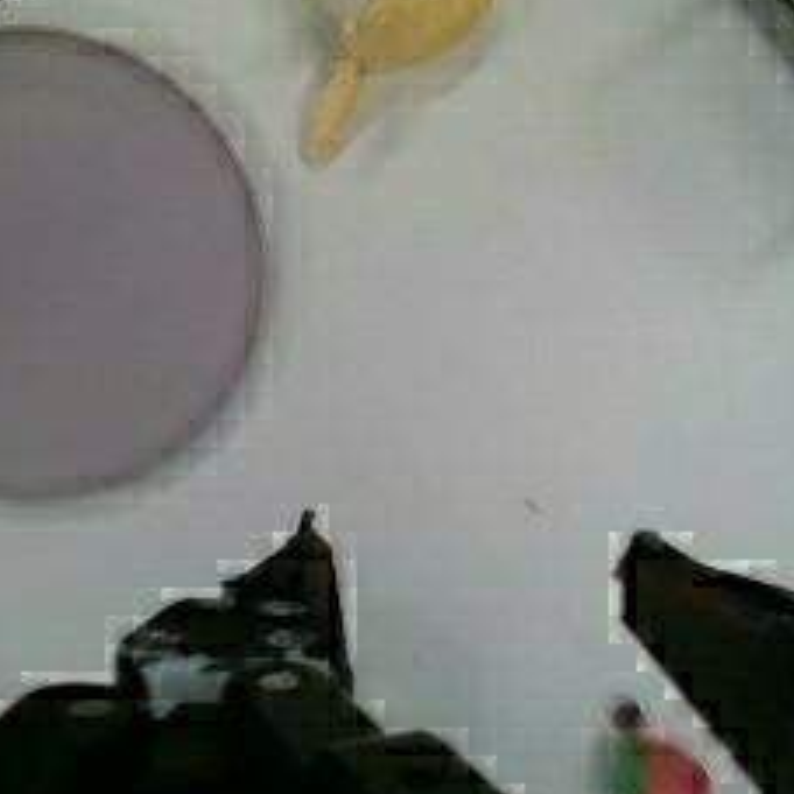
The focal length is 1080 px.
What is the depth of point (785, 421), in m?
0.590
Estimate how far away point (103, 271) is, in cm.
55.5
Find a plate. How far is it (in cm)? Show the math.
Location: (26, 264)
Edges: (27, 26), (27, 494)
Size in the image = 494 - 26 = 468 px
Physical size ≈ 24.0 cm
Depth = focal length · physical size / size in the image = 1080 · 24.0 / 468 = 55.4 cm
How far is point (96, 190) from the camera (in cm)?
55.4
